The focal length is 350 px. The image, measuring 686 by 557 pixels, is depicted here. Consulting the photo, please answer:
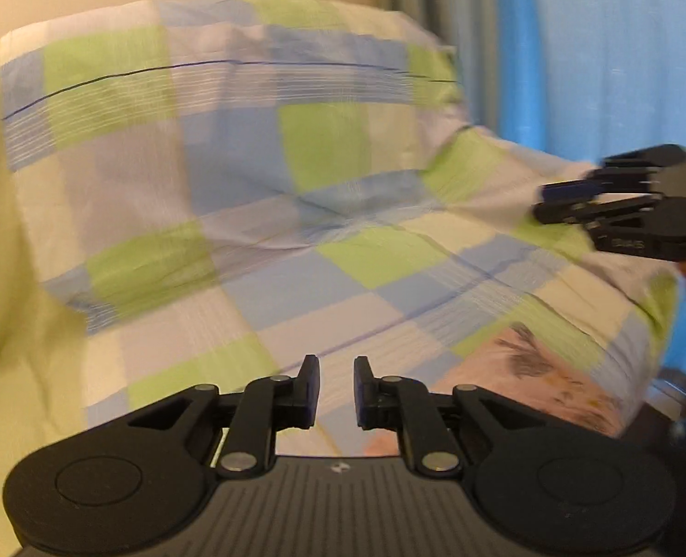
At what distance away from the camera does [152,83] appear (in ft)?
1.062

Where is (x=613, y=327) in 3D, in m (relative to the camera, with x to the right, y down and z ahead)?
(0.384, 0.069, 0.376)

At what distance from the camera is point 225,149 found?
0.421 metres

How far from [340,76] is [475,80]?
383 millimetres

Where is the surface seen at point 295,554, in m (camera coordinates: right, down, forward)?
(-0.007, 0.040, 0.038)

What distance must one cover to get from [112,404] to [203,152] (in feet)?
1.072

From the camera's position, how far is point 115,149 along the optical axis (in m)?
0.326

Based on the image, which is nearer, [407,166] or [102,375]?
[102,375]

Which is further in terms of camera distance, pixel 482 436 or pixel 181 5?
pixel 181 5

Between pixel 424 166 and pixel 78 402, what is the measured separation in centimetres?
74.5

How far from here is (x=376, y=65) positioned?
0.549 m

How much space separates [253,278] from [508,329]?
357 millimetres

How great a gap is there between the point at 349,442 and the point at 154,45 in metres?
0.499

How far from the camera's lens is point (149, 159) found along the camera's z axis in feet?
1.175

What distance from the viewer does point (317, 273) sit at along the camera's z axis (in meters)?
0.505

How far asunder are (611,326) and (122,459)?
540mm

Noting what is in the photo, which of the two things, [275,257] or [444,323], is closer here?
[444,323]

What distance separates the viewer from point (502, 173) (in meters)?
0.608

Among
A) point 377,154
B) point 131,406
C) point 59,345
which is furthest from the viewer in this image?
point 377,154

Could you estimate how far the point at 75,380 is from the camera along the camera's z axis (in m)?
0.327

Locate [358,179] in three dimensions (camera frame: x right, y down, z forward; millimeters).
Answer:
(28, -180, 612)

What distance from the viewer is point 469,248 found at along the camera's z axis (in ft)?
1.828

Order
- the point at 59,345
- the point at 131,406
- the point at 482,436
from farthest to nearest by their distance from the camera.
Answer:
1. the point at 59,345
2. the point at 131,406
3. the point at 482,436
